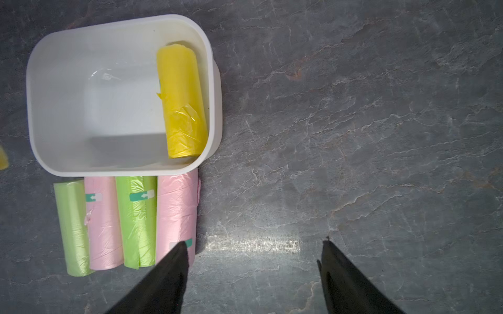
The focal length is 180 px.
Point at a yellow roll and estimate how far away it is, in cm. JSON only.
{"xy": [180, 95], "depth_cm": 21.1}
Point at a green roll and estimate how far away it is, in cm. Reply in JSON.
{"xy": [69, 191], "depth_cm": 24.0}
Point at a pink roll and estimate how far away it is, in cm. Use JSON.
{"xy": [102, 223], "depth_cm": 23.7}
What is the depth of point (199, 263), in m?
0.27
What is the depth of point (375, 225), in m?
0.23
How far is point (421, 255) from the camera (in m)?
0.22
